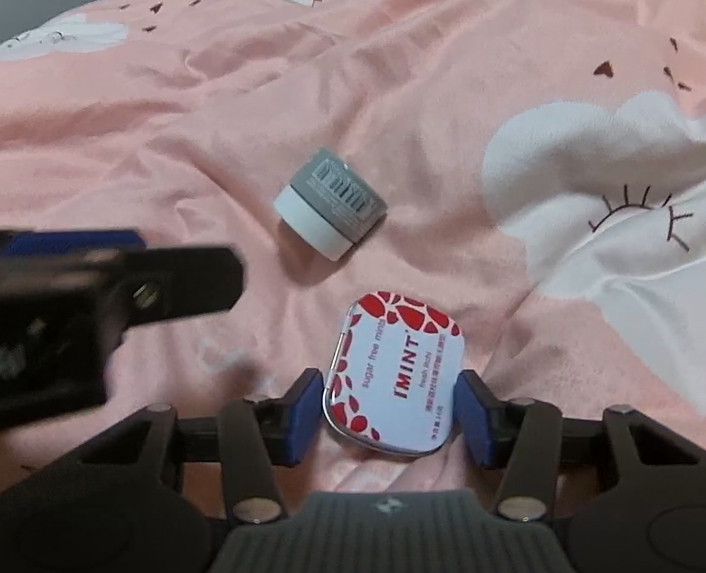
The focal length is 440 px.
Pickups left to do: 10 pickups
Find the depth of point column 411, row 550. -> about 0.05 metres
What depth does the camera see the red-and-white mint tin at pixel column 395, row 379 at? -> about 0.14 metres
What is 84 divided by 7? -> It's 12
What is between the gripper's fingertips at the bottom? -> A tin of sugar free mints
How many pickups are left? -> There are 10 pickups left.
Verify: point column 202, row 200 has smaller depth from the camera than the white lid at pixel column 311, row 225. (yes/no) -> no
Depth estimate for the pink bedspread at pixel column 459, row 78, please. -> about 0.20 metres
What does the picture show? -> A gripper reaches around a small tin on patterned pink fabric, with a small grey and white container nearby.
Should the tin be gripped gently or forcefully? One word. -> Gently
